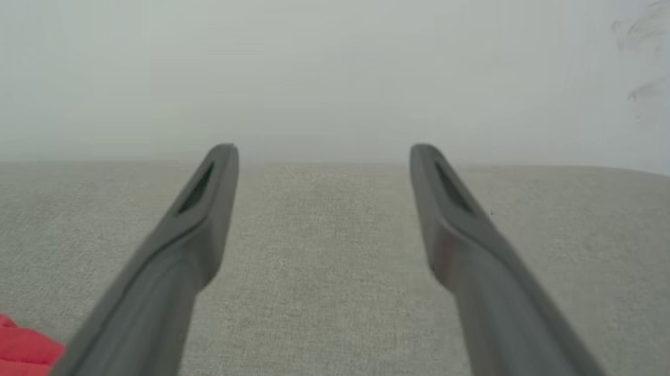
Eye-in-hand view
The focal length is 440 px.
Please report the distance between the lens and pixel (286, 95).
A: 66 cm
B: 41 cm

A

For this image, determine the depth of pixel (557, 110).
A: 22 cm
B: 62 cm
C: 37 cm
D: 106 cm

B

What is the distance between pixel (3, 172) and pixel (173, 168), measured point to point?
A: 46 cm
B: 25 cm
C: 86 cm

B

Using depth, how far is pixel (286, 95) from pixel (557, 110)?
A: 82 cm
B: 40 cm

B

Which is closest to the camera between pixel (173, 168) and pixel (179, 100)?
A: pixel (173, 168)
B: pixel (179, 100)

A

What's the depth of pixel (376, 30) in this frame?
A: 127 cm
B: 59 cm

B

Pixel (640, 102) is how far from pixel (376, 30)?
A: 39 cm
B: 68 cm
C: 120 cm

A

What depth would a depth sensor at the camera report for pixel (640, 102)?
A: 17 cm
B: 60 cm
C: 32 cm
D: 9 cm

B

